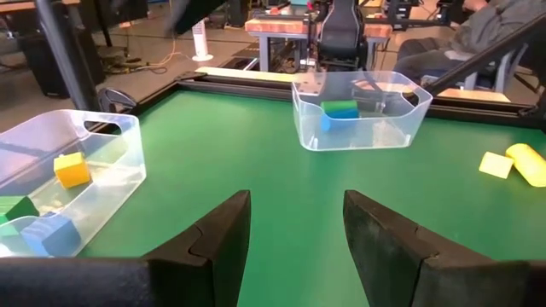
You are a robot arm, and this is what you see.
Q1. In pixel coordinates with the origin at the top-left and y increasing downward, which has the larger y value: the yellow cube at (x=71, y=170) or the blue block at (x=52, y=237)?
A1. The blue block.

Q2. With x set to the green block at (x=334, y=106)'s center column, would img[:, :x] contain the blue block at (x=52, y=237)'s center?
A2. Yes.

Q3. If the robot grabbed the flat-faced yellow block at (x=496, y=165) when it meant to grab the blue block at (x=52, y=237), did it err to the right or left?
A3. Right.

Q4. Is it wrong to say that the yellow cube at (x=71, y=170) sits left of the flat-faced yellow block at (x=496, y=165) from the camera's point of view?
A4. No.

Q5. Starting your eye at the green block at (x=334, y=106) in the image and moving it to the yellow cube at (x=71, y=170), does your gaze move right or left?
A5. Left.

